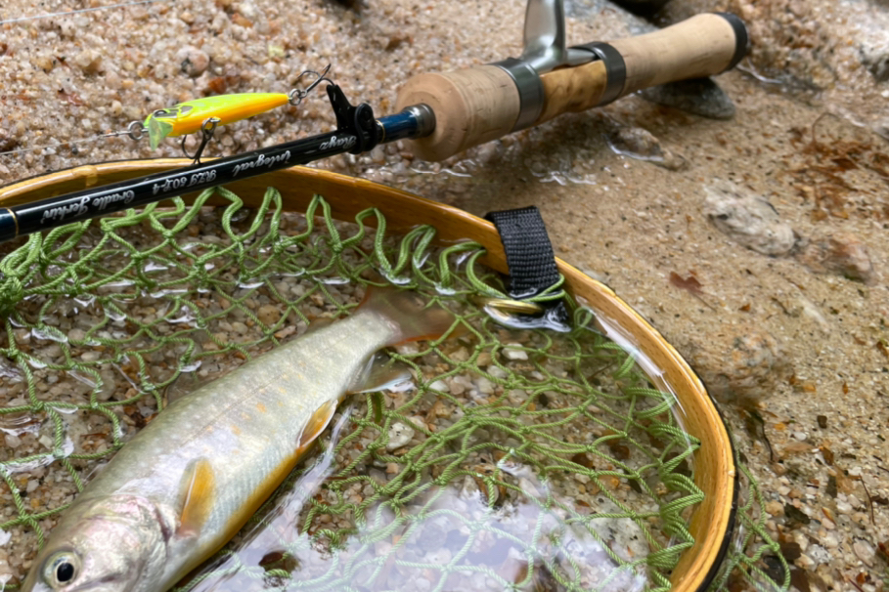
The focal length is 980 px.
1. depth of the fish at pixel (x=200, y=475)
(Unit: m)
About 0.343 meters from the camera.
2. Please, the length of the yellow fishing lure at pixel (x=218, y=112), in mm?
82 millimeters end to end.
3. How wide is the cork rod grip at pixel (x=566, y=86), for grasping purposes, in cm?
About 2.3 centimeters across.
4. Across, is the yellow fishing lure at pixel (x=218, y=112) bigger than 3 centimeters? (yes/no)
no
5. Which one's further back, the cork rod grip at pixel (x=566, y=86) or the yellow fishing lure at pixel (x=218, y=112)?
That's the cork rod grip.
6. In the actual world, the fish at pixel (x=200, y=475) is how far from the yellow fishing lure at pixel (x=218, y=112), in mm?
Looks like 151 millimeters.
